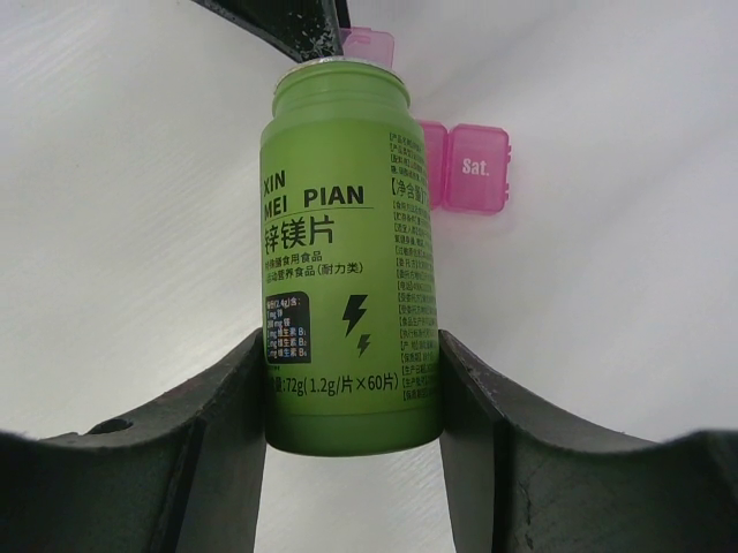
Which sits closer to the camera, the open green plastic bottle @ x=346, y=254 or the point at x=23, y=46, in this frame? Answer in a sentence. The nearer one is the open green plastic bottle @ x=346, y=254.
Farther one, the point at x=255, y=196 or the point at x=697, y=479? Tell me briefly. The point at x=255, y=196, by depth.
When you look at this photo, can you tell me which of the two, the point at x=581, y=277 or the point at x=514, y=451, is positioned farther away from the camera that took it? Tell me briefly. Looks like the point at x=581, y=277.
